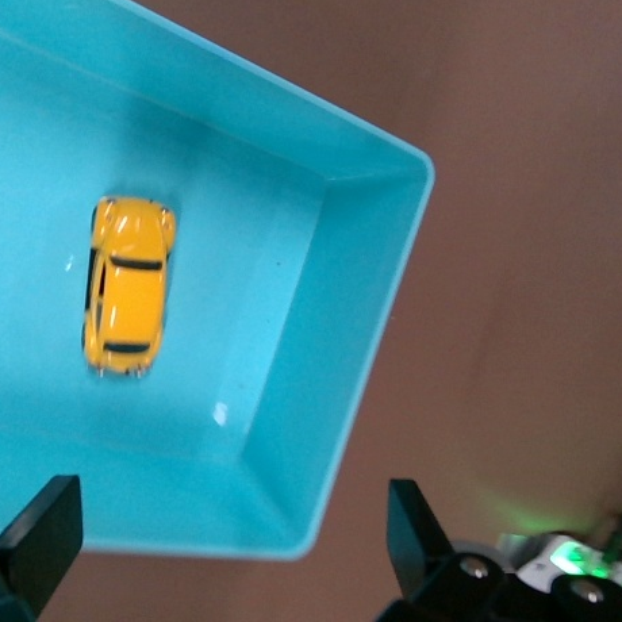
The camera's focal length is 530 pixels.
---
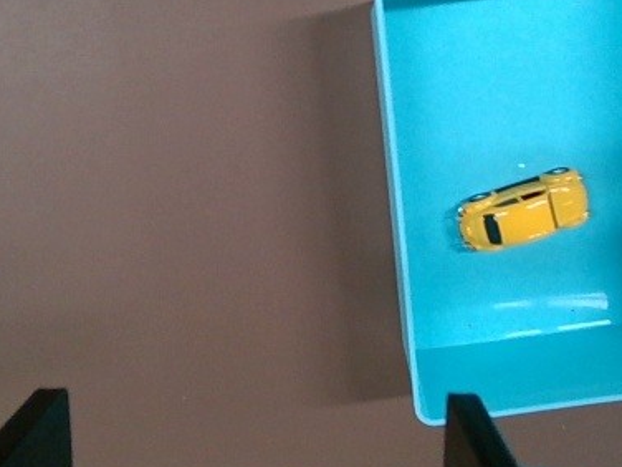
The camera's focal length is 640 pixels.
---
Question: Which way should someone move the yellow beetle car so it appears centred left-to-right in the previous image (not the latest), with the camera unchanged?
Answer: right

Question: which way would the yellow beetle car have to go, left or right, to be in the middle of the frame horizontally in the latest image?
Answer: left

